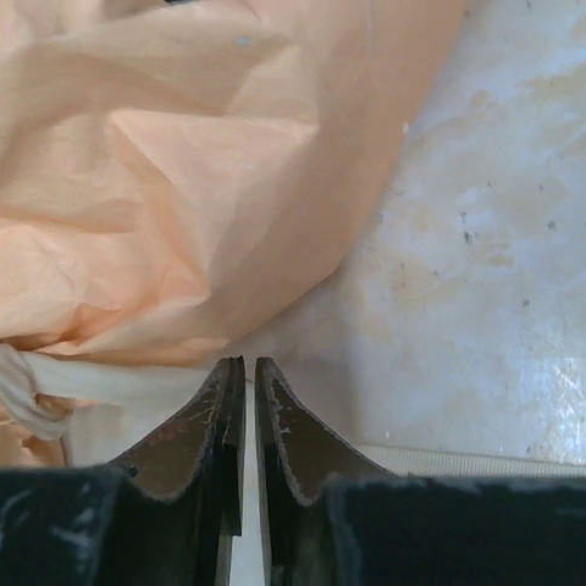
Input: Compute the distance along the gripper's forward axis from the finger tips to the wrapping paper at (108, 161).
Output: 1.0 in
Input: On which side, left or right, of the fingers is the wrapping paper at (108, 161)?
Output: left
